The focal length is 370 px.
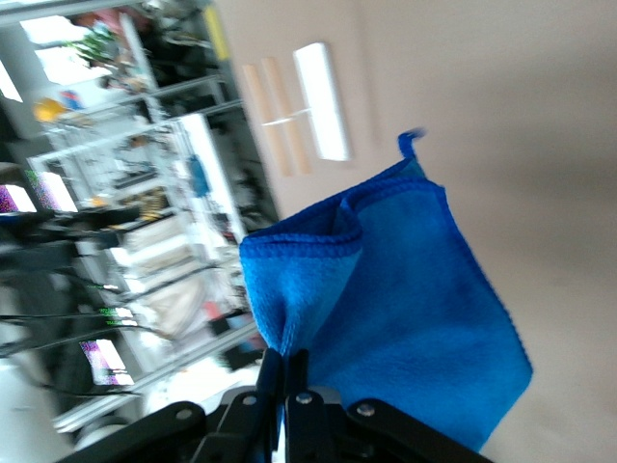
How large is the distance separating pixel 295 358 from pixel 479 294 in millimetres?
96

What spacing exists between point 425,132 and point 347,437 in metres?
0.52

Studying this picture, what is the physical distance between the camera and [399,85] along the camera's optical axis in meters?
0.56

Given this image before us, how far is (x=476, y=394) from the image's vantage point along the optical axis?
6.70 inches

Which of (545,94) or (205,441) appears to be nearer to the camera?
(205,441)

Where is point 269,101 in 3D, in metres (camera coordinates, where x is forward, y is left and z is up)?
(1.046, 0.116, 0.369)

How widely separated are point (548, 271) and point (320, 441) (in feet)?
1.57

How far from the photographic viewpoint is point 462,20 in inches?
17.14

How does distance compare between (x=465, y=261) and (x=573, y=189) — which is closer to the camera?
(x=465, y=261)

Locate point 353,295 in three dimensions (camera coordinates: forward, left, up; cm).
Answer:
(16.6, -1.9, -2.8)

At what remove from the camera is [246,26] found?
979mm

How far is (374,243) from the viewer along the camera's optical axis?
0.17 meters

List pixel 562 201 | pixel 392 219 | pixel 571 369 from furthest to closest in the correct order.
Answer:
pixel 571 369, pixel 562 201, pixel 392 219

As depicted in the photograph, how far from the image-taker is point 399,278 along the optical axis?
17.4 cm

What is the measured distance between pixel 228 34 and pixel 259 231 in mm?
1159

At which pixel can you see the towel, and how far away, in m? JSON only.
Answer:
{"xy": [406, 298], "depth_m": 0.173}

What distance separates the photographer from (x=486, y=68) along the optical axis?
433 millimetres

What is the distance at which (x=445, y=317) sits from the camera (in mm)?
176
